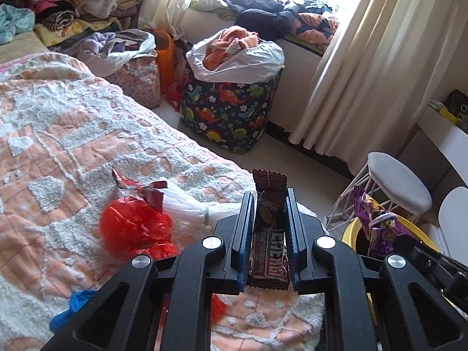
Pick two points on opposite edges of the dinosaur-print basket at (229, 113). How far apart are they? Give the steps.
Actual size: about 49.6 cm
Edge pixels: (181, 104), (269, 113)
Apparent size = sqrt((269 - 181)^2 + (113 - 104)^2) = 88 px
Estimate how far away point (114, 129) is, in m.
0.309
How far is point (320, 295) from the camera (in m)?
0.254
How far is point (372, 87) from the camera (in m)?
1.181
